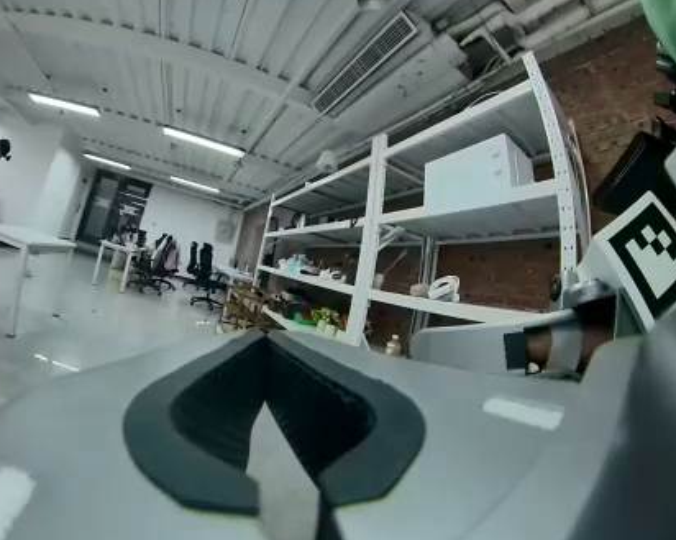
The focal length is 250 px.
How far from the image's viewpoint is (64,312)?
5.201 feet

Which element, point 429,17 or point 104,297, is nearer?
point 429,17

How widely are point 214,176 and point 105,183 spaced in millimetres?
2525

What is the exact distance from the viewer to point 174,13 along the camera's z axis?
102.6 cm

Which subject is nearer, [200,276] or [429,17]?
[429,17]

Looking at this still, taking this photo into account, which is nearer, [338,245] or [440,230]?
[440,230]

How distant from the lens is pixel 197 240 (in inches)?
193.15

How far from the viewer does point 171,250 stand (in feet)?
12.947

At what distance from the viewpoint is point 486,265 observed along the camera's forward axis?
61.60 inches

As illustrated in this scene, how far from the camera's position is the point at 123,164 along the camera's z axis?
349.6 centimetres

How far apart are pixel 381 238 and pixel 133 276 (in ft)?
16.491

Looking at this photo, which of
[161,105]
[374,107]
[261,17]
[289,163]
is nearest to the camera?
[261,17]

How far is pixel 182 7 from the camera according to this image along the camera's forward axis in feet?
3.229

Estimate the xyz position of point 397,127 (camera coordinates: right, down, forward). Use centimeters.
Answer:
(63.7, -130.3, 215.7)

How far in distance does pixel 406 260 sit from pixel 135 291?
424.0 cm

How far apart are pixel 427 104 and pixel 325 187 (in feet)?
3.825

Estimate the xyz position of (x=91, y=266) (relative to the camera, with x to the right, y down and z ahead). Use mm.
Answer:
(-5172, 254, 3665)

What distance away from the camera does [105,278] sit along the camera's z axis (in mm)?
3363

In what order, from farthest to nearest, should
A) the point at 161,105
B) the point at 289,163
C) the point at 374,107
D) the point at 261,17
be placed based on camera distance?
the point at 289,163, the point at 161,105, the point at 374,107, the point at 261,17

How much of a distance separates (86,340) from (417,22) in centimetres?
351.6

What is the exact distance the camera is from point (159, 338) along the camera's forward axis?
2188 mm

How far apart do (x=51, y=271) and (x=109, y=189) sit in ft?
7.618

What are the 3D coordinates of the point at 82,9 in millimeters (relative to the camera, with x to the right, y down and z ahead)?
(-2105, -2263, 582)
